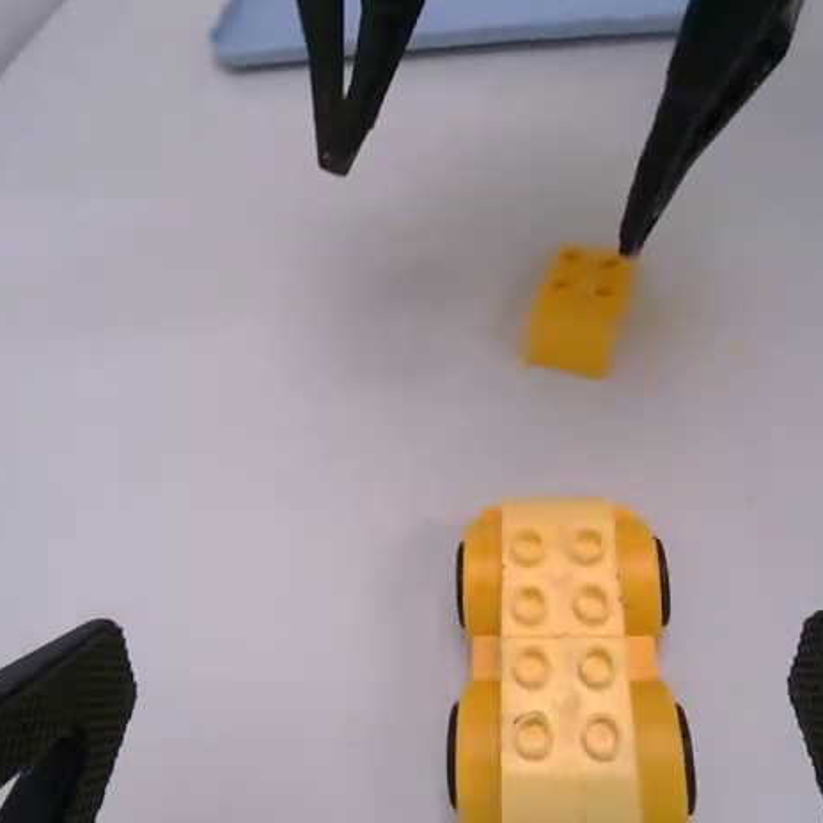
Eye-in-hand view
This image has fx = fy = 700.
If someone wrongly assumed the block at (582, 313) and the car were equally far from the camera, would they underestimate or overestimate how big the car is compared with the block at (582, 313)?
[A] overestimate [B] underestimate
A
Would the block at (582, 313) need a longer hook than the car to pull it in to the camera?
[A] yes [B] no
A
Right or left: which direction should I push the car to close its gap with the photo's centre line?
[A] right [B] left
B
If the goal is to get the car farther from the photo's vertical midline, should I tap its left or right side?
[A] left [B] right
A
